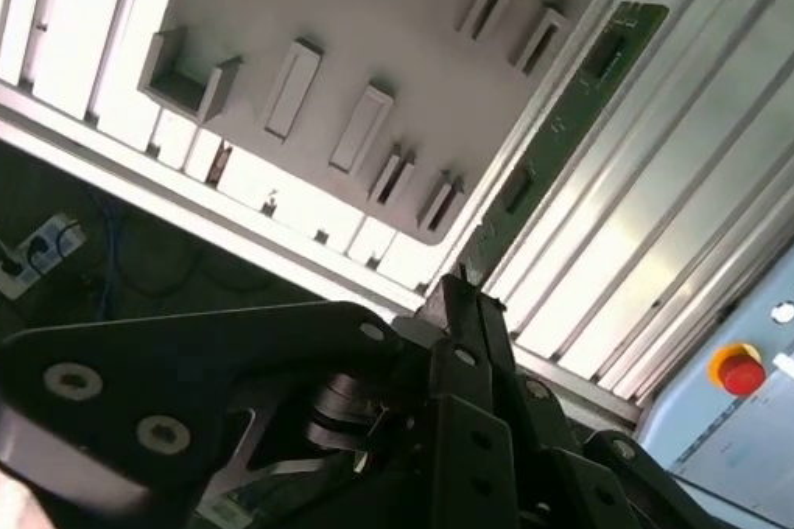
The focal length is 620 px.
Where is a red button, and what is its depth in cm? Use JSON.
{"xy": [743, 375], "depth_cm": 42.7}
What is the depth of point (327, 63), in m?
0.361
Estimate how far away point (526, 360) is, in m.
0.481
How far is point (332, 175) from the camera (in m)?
0.395
